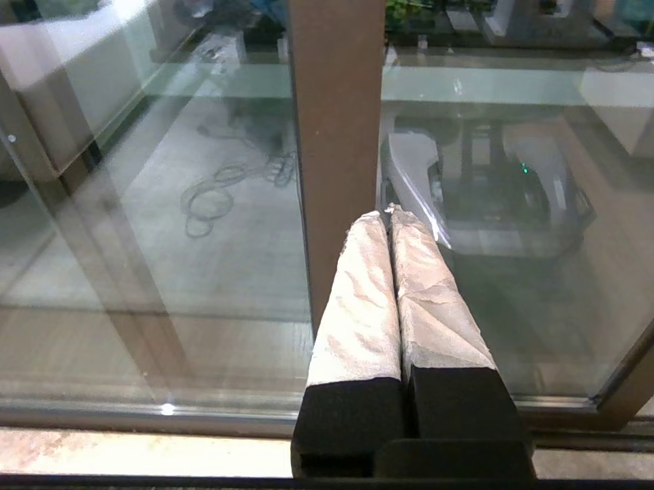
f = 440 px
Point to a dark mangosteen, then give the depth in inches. This photo doesn't show any dark mangosteen.
Locate a brown frame post and estimate the distance from the camera (inches). [336, 136], 17.3 in
